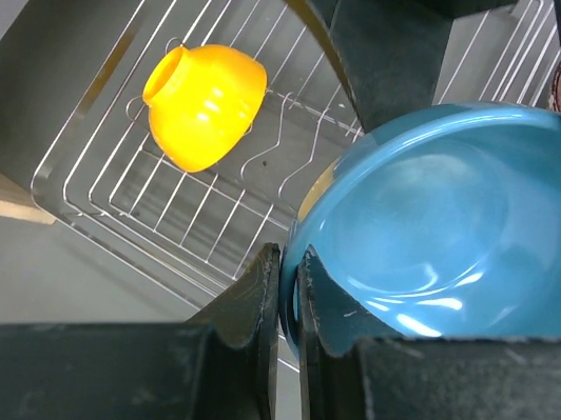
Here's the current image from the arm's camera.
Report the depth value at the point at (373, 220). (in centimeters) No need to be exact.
Approximately 16 cm.

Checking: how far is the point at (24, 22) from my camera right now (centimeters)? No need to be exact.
49 cm from the camera.

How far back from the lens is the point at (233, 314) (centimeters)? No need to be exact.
Approximately 8 cm.

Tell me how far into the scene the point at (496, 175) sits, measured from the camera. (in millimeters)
I'd say 151 mm.

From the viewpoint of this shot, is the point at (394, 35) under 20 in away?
Yes

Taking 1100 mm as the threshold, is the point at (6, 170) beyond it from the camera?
No

